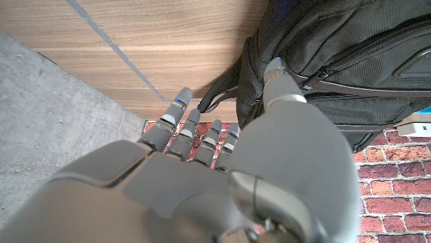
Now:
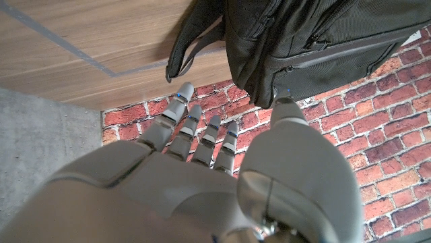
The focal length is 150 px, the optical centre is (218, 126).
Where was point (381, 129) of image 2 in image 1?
[401, 217]
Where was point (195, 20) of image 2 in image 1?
[223, 82]
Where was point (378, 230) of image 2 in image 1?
out of view
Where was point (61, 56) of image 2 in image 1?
[139, 84]
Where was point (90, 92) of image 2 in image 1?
[145, 106]
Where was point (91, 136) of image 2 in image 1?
[133, 136]
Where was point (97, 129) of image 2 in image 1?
[139, 132]
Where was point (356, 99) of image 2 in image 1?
[372, 176]
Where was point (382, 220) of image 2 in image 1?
out of view
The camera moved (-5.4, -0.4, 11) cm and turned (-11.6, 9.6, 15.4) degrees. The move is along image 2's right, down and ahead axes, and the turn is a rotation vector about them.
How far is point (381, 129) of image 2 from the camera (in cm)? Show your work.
Match in image 1: (401, 217)
Lens distortion: small, but non-square pixels can throw off triangulation
Depth ≈ 72.3 cm
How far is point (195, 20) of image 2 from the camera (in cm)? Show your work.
Match in image 1: (223, 82)
Lens distortion: small, but non-square pixels can throw off triangulation
Depth ≈ 28.8 cm
